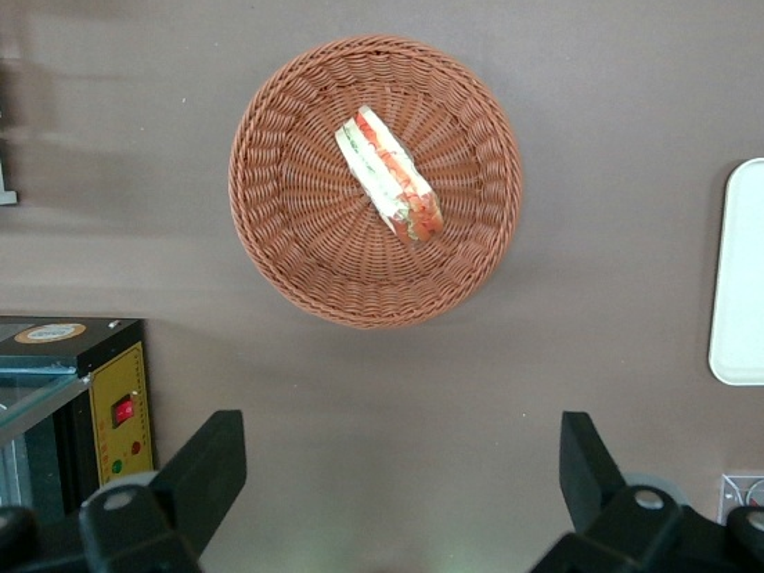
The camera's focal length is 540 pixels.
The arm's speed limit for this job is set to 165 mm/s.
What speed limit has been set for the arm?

The arm's speed limit is 165 mm/s.

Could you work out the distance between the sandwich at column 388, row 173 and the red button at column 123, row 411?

I get 39.1 centimetres.

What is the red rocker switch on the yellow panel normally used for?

It is normally used to turn a machine on or off.

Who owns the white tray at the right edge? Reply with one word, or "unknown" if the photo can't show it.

Unknown

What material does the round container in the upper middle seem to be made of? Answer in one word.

Wicker

